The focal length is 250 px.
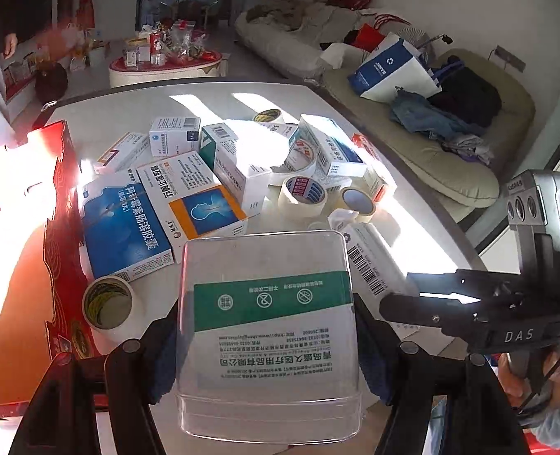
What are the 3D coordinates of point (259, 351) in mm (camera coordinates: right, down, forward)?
(-7, 44, 82)

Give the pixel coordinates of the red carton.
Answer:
(22, 241)

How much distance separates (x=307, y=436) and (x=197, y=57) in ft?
5.440

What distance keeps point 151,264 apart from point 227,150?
14.0 cm

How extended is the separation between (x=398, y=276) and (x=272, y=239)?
122mm

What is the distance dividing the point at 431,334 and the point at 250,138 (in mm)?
311

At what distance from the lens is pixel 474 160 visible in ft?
2.275

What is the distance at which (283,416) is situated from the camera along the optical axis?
0.232ft

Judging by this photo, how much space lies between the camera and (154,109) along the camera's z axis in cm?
39.5

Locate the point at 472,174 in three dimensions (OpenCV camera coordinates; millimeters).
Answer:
(649, -175, 652)

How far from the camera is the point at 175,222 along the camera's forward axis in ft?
0.726

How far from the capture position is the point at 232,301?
0.091 metres

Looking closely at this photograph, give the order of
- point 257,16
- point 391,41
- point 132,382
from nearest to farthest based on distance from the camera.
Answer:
point 132,382
point 391,41
point 257,16

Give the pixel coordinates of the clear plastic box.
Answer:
[269, 332]

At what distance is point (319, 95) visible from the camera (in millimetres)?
592

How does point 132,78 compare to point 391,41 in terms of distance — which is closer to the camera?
point 391,41

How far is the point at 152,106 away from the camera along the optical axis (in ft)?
1.319

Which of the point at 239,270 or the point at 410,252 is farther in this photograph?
the point at 410,252

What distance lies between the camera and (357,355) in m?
0.081
